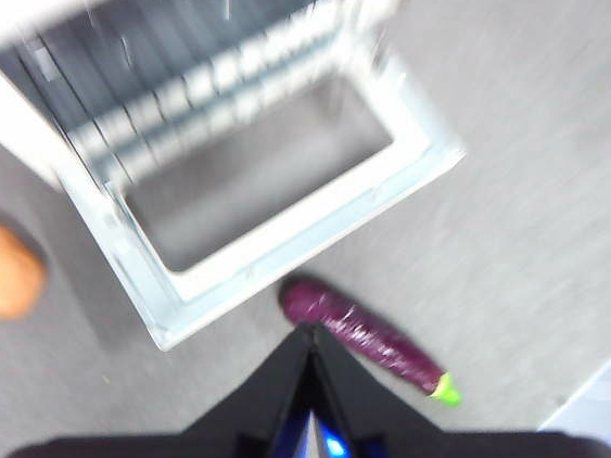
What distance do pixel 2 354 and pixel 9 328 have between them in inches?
0.82

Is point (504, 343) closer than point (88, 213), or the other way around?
point (88, 213)

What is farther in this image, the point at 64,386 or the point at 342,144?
the point at 342,144

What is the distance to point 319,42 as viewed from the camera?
447 mm

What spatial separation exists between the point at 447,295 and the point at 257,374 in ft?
1.23

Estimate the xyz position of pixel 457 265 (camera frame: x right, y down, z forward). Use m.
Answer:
(0.140, 0.034, 0.453)

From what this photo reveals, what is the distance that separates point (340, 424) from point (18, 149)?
0.34 m

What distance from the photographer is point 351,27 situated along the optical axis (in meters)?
0.45

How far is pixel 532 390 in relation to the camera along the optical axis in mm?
433

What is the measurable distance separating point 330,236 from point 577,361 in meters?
0.26

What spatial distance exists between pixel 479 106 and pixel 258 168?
22.8 cm

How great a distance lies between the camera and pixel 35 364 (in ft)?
1.31

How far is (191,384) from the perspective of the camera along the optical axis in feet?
1.34

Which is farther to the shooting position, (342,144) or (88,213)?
(342,144)

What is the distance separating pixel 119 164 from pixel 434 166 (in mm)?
262

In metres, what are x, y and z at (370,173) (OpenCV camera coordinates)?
(0.055, -0.047, 0.414)

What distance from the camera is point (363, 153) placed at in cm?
46.9

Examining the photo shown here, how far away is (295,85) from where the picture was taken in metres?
0.48

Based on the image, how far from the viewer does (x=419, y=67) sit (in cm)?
49.5

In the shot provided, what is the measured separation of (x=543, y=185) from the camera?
1.576ft

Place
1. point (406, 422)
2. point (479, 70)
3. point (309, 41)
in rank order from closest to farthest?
point (406, 422), point (309, 41), point (479, 70)

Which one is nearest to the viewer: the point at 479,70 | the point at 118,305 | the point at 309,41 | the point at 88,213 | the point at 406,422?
the point at 406,422

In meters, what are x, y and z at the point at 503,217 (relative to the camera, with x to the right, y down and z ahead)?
(0.188, -0.011, 0.469)
